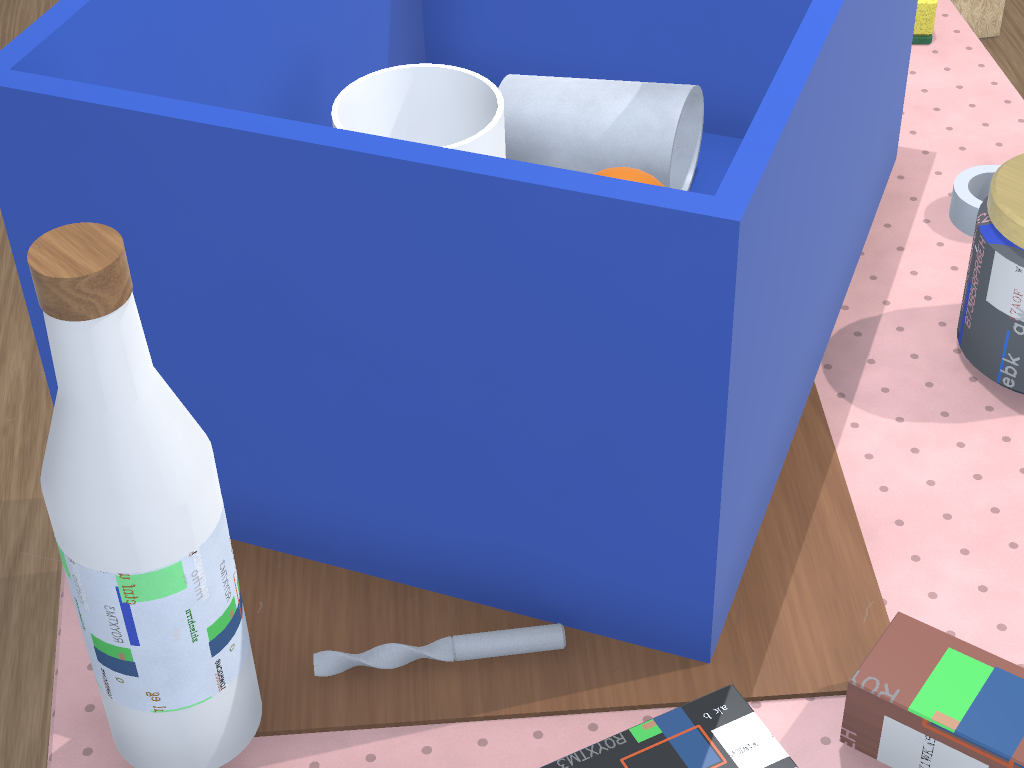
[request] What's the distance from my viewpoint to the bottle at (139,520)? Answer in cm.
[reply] 57.4
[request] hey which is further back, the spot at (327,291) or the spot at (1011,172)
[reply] spot at (1011,172)
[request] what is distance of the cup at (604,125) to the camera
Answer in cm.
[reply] 91.0
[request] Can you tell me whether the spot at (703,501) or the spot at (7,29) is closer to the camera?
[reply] spot at (703,501)
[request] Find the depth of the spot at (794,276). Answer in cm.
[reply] 69.8
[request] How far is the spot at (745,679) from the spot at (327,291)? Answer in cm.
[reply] 23.1
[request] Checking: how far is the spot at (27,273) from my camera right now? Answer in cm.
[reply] 69.9
